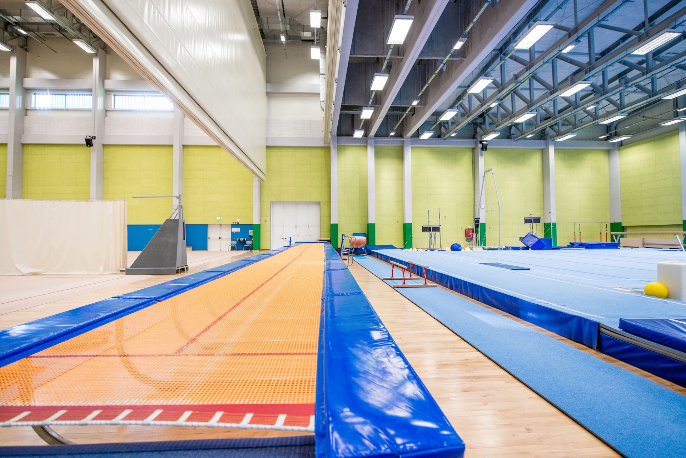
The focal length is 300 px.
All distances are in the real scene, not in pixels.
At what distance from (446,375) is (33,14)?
20656mm

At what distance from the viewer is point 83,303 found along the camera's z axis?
4301 mm

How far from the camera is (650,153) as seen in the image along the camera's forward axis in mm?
15172

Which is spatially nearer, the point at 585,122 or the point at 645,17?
the point at 645,17

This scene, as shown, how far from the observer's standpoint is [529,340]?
274 centimetres

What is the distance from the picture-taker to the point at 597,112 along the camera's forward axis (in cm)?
1401

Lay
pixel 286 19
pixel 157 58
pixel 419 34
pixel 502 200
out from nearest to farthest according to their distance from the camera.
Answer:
pixel 157 58
pixel 419 34
pixel 286 19
pixel 502 200

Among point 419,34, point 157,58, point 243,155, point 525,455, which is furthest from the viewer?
point 243,155

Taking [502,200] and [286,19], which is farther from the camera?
[502,200]

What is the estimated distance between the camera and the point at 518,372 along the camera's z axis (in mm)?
2111

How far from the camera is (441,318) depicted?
3.51m

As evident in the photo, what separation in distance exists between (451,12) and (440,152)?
812 cm

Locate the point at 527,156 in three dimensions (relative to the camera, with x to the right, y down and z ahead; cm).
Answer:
(1011, -396, 1658)

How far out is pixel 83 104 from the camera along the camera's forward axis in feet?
49.4

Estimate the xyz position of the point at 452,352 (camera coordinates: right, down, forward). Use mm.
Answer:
(927, 1048, 2566)

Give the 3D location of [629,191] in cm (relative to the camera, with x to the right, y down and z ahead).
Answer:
(1519, -198, 1609)

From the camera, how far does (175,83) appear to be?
5984 mm

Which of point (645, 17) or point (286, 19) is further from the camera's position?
point (286, 19)

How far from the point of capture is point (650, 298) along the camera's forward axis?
3.43 metres

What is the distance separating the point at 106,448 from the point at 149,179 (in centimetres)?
1726

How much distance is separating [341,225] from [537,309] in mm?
12983

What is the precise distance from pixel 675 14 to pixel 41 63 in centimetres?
2424

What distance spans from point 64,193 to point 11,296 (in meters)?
13.5
